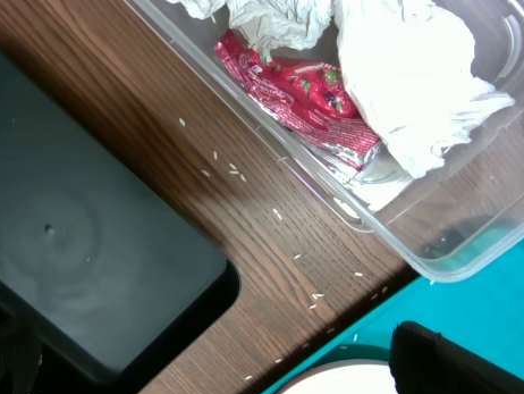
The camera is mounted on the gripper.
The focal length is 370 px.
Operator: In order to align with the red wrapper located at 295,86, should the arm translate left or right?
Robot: Should be right.
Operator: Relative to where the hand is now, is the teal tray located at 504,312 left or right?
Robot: I'd say right.
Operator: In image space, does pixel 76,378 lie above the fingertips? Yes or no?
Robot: No.
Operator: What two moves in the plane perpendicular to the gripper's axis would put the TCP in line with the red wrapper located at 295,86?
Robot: Shift 5.0 cm to the right and 3.7 cm up.
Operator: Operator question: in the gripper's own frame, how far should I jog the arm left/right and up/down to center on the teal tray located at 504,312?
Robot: The alignment correction needed for the teal tray located at 504,312 in the gripper's own frame is 22.9 cm to the right and 13.2 cm down.
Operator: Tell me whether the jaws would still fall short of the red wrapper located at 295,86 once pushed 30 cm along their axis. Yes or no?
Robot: No.
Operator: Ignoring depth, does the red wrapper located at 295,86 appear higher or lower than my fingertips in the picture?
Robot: The red wrapper located at 295,86 is higher in the picture.
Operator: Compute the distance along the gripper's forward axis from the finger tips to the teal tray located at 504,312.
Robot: 15.2 cm.
